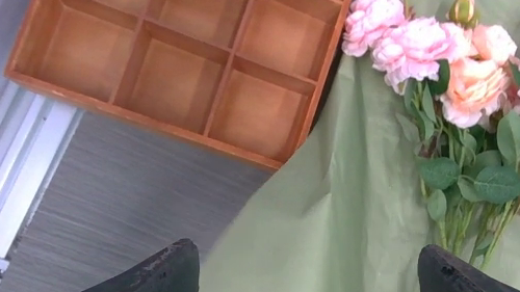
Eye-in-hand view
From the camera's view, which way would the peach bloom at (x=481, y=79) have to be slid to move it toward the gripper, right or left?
left

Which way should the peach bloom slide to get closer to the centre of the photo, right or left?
left

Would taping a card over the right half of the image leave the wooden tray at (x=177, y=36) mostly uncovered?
yes

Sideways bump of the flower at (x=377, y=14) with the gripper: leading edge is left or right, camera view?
right

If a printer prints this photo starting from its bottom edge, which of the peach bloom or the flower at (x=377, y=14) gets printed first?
the peach bloom

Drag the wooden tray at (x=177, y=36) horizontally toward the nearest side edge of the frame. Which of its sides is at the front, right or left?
left

